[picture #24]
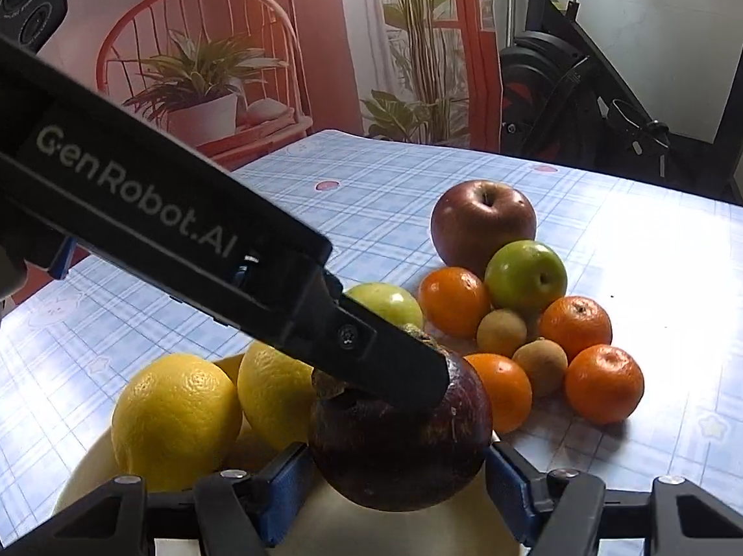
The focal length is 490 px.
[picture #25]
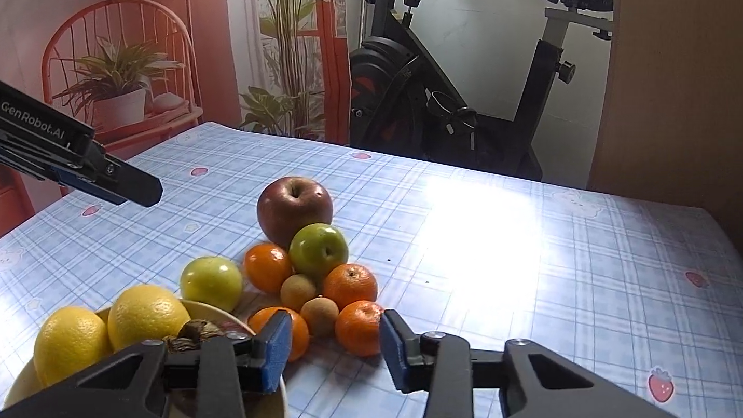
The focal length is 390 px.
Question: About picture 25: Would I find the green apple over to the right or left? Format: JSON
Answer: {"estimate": "left"}

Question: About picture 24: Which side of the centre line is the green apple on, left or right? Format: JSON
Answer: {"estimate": "right"}

